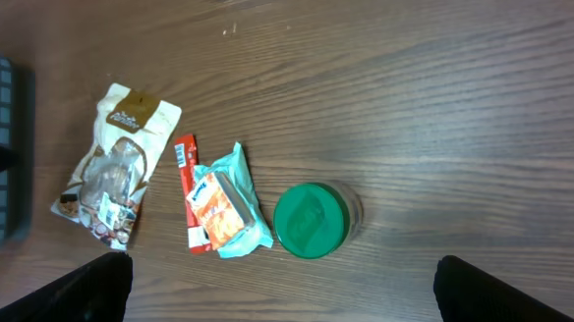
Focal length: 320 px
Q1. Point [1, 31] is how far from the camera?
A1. about 67.5 cm

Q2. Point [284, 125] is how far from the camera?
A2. about 38.2 cm

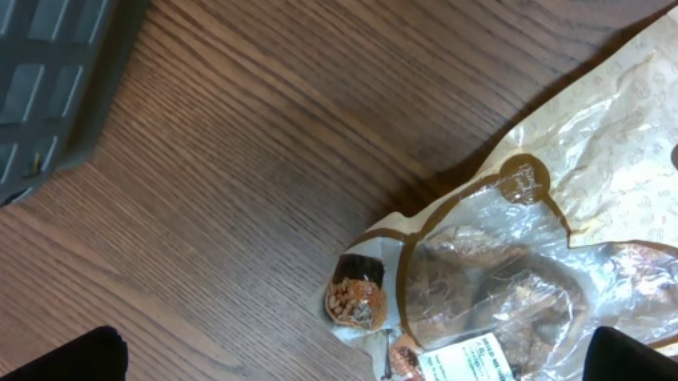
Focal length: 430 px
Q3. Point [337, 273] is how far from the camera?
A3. about 20.0 cm

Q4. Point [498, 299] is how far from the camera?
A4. about 19.7 cm

